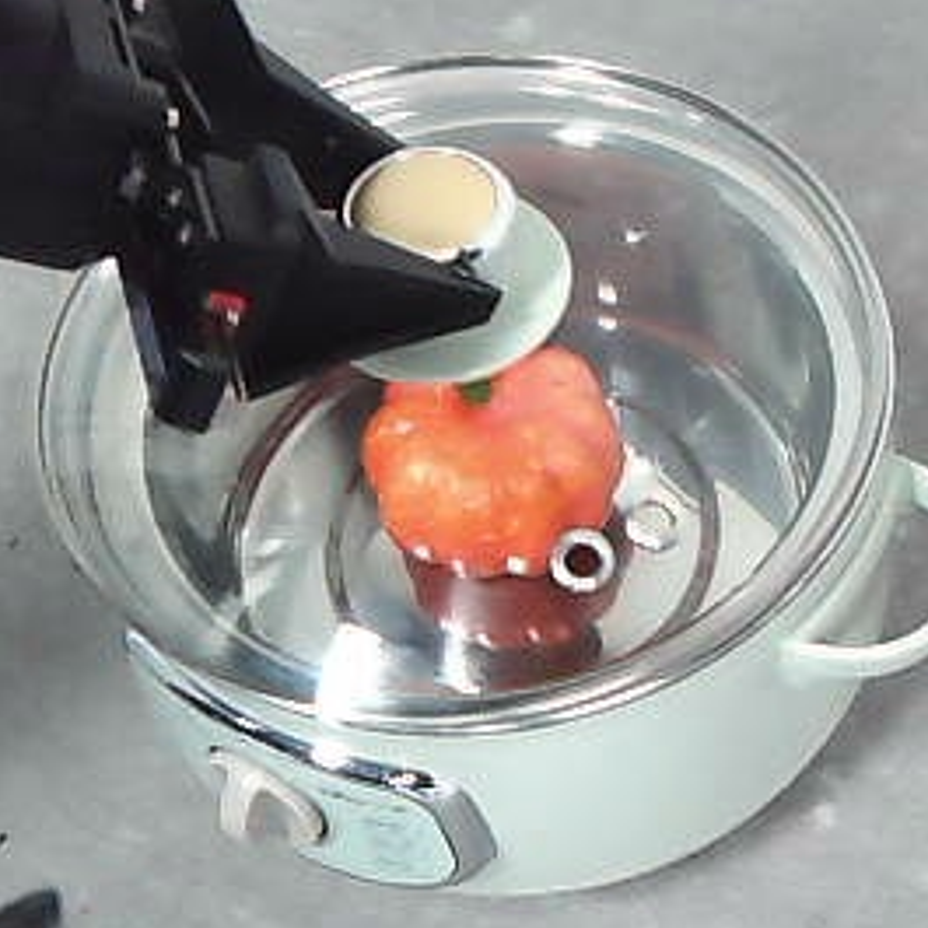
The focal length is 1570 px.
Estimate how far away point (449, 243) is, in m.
0.400
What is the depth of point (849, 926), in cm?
50.9
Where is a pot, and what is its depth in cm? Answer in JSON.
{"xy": [397, 723], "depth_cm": 40.4}
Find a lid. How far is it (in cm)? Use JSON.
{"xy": [730, 327], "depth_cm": 53.8}
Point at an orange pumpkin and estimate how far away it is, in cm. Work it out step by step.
Position in the image: (488, 467)
Edge pixels: (379, 500), (621, 443)
Apparent size = √((621 - 379)² + (500 - 443)²) = 249 px
Physical size ≈ 7.9 cm
Depth = focal length × physical size / apparent size = 1570 × 7.9 / 249 = 49.8 cm
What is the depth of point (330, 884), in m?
0.526
